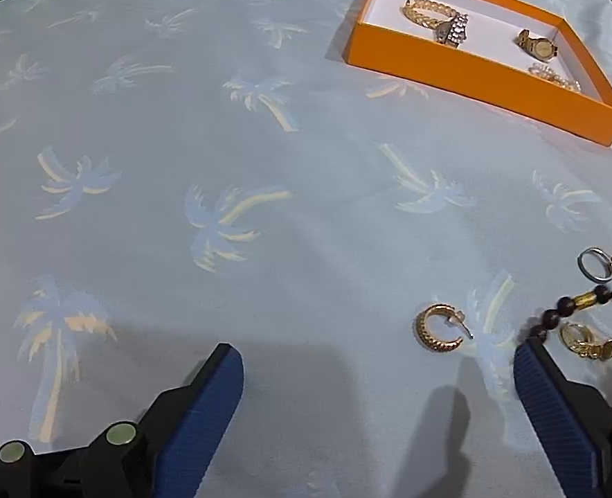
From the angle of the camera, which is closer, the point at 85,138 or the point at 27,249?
the point at 27,249

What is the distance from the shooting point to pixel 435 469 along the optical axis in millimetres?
112

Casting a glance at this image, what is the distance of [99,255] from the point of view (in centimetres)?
14.7

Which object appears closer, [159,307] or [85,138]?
[159,307]

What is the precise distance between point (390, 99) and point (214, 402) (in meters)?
0.200

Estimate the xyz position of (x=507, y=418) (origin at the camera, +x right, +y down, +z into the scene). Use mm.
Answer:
(65, 58, 123)

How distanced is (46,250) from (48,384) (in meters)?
0.055

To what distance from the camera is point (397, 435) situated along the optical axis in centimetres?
11.8

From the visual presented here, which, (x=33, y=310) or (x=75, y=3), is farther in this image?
(x=75, y=3)

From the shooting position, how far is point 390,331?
0.141 meters

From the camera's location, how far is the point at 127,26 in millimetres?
268

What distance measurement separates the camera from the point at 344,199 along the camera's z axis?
179mm

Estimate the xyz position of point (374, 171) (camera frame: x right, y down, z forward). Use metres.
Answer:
(0.032, -0.036, 0.193)

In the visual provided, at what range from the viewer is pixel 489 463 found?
0.370ft

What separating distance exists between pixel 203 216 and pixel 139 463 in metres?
0.106

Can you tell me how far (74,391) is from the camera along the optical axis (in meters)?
0.114

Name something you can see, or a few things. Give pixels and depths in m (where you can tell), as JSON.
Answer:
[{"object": "bracelet", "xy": [604, 296]}, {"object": "small gold earring", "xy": [583, 339], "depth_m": 0.144}]

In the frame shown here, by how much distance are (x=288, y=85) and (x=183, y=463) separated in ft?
0.683
